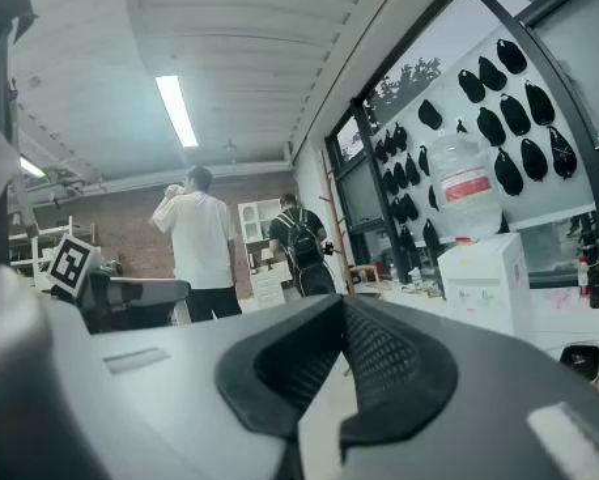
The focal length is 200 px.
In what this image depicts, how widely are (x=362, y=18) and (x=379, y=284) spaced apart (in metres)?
2.639

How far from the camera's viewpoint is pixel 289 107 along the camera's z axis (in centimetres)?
229.5

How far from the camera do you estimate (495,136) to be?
0.691 m

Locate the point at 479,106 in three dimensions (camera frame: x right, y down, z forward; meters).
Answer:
(1.108, -0.812, 0.718)

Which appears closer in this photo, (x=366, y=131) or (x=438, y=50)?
(x=438, y=50)

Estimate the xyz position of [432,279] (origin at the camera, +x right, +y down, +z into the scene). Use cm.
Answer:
(110.1, 38.4, 145.4)

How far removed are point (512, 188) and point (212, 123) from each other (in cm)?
320.8

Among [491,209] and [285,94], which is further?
[285,94]

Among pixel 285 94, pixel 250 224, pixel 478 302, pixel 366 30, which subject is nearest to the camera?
pixel 478 302

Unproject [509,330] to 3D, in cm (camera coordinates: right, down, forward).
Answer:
(73.6, 39.6, 46.6)

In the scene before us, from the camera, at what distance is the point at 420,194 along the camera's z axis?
145.0 cm

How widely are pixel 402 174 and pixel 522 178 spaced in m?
1.031

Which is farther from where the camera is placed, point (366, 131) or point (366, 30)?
point (366, 131)

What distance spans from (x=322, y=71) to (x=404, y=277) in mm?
2413

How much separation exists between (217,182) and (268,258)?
1.549 metres

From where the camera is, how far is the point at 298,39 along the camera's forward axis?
127.5 cm

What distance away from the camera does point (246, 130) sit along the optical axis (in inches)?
104.31

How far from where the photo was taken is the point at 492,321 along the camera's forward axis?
21.92 inches

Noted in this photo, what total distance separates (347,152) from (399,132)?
1.100 m

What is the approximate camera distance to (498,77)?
507 mm

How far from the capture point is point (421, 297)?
1427mm

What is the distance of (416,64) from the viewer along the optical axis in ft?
3.362

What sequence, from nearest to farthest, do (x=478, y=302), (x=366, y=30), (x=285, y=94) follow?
1. (x=478, y=302)
2. (x=366, y=30)
3. (x=285, y=94)
